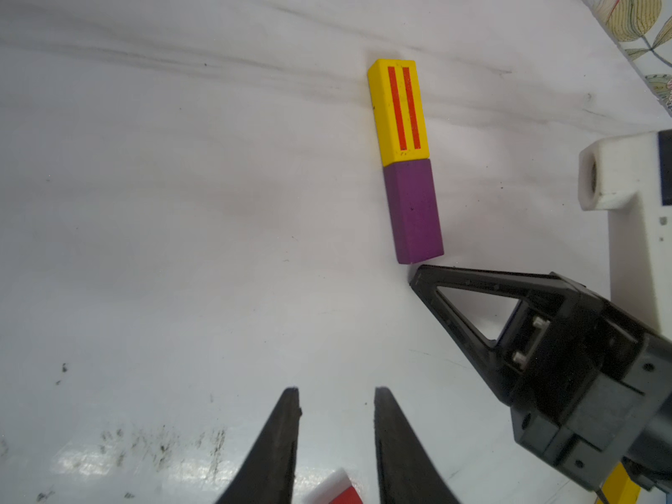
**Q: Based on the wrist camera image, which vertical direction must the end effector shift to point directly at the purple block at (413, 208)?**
up

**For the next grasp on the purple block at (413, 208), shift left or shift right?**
right

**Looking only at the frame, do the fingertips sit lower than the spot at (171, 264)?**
yes

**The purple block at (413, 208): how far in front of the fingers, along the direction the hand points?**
approx. 10.4 cm

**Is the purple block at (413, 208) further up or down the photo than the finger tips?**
up

